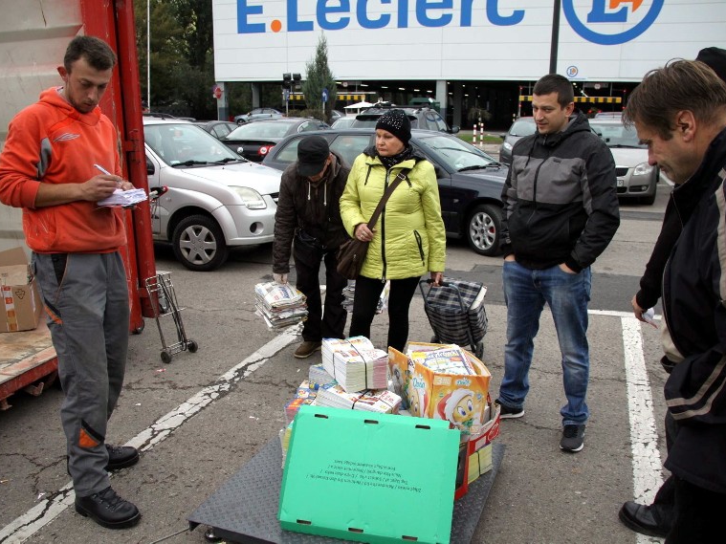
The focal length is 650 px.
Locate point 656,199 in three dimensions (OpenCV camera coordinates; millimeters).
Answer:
(6672, -1651, 14667)

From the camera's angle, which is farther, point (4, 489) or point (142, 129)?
point (142, 129)

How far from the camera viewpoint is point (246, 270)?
7986 millimetres

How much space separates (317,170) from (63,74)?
1.92 metres

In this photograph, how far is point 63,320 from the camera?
2945 millimetres

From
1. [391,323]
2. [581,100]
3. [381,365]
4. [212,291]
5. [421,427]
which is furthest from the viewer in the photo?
[581,100]

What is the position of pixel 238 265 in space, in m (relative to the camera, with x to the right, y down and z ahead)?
(-1.58, -0.08, 8.24)

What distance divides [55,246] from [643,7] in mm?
38387

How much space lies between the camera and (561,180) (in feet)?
10.9

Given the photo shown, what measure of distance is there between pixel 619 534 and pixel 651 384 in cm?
193

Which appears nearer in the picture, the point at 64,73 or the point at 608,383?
the point at 64,73

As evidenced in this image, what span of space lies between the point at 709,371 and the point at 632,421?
8.44 ft

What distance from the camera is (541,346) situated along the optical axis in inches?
212

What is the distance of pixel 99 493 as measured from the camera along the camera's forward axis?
3.01 meters

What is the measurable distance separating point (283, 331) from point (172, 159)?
3.51 meters

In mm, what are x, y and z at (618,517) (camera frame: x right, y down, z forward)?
(1216, 1171, 3076)

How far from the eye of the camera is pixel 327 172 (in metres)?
4.69

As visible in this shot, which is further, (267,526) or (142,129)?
(142,129)

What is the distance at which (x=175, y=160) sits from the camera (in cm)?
820

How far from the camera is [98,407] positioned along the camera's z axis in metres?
3.01

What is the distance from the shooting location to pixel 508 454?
366 cm

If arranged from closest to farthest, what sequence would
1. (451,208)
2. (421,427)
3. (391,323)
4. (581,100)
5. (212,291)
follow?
(421,427)
(391,323)
(212,291)
(451,208)
(581,100)

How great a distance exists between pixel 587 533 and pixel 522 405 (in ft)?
4.03
